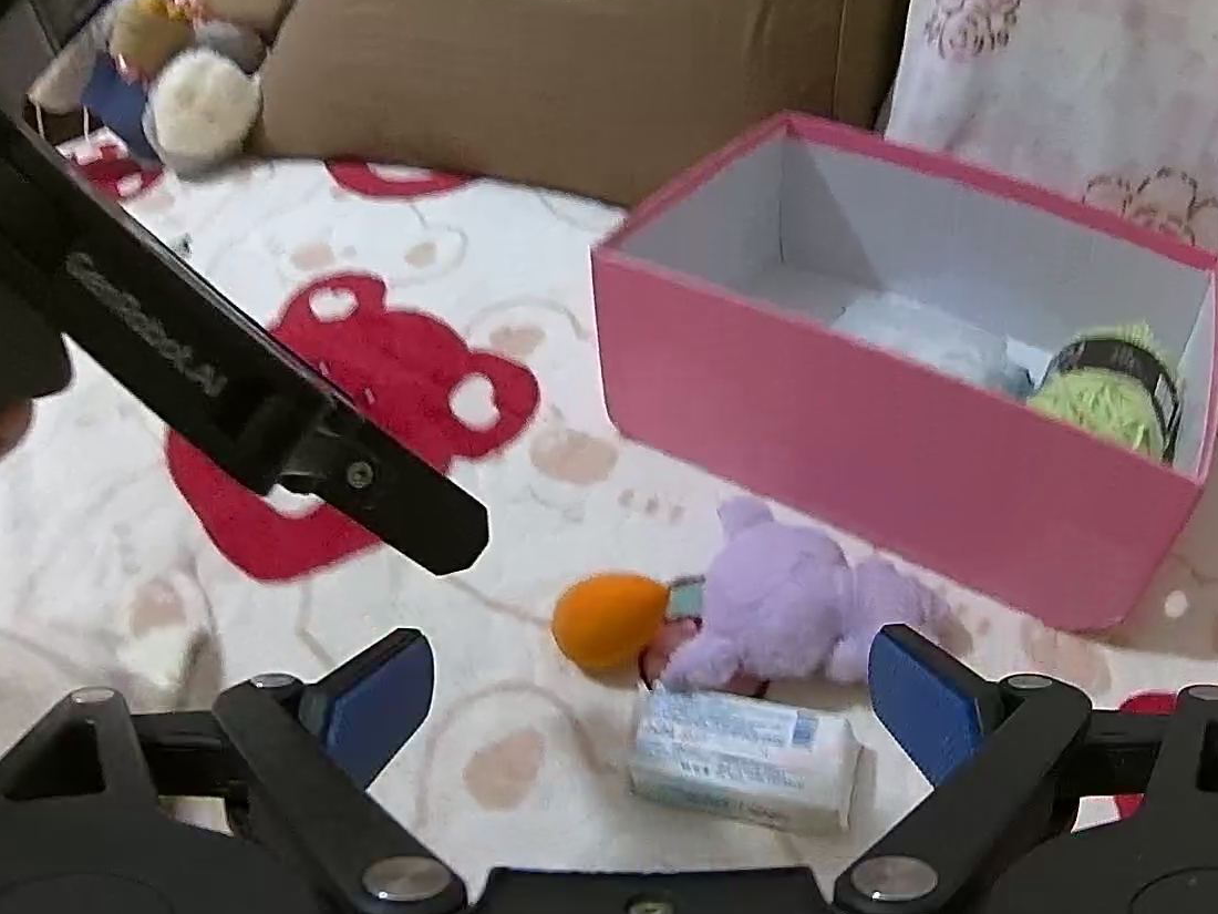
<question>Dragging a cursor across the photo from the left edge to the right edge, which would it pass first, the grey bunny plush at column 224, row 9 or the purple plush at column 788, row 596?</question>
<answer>the grey bunny plush</answer>
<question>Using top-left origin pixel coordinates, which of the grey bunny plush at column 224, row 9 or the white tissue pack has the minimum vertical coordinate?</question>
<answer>the grey bunny plush</answer>
